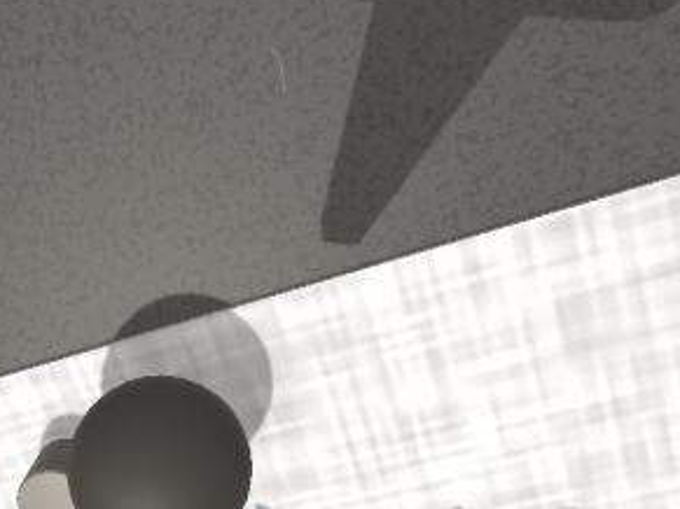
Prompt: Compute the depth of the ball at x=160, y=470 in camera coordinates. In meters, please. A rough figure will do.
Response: Somewhere near 0.22 m.

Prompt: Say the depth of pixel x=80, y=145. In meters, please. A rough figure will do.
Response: About 0.25 m.

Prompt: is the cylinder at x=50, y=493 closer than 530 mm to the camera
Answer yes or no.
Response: yes

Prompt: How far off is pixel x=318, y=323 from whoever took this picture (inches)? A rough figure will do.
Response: Around 11 in.

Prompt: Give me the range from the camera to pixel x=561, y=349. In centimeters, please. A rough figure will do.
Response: 29 cm or so.

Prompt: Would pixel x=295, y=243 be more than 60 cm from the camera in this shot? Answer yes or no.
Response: no

